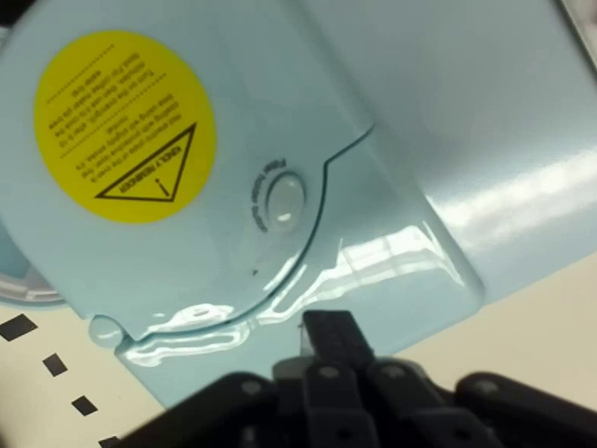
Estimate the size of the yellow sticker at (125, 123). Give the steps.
True span ≈ 6.4 cm
Edge pixels: (125, 31), (125, 222)
Apparent span = 222 - 31 = 191 px
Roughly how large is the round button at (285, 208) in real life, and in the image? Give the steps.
True span ≈ 2.0 cm
Edge pixels: (285, 173), (285, 231)
Apparent span = 231 - 173 = 58 px
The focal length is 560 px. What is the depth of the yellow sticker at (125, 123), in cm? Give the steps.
Depth = focal length · true span / apparent span = 560 · 6.4 / 191 = 18.8 cm
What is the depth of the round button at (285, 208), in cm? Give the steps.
Depth = focal length · true span / apparent span = 560 · 2.0 / 58 = 19.3 cm
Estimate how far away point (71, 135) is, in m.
0.20
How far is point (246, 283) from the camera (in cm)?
21.0
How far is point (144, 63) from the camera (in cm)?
18.1
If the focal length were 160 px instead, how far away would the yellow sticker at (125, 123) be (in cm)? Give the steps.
Depth = focal length · true span / apparent span = 160 · 6.4 / 191 = 5.4 cm
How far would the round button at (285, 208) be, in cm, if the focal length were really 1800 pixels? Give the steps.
Depth = focal length · true span / apparent span = 1800 · 2.0 / 58 = 62.1 cm
